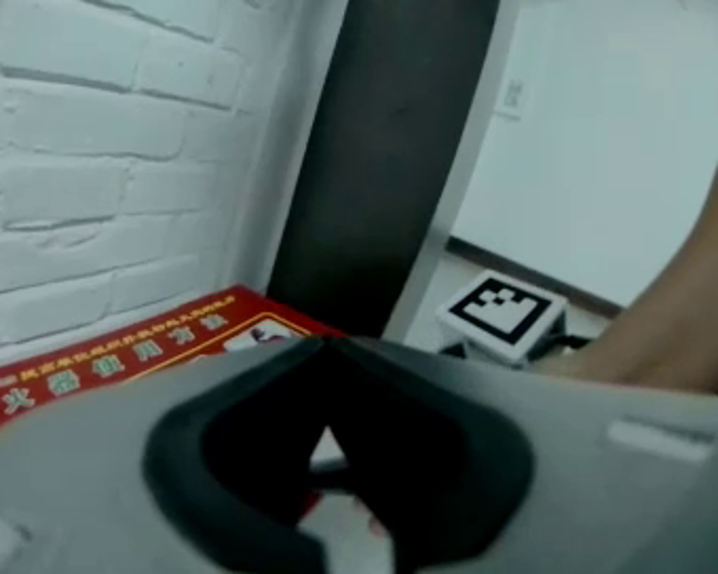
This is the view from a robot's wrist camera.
Need depth of pixel (569, 256) from the camera. Measure in centimeters.
Answer:
90.7 centimetres.
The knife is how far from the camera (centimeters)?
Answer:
I don't see a knife.
How far is pixel (385, 144) located from the dark pillar located at (395, 28) (centimeters)?
Answer:
15.9 centimetres.
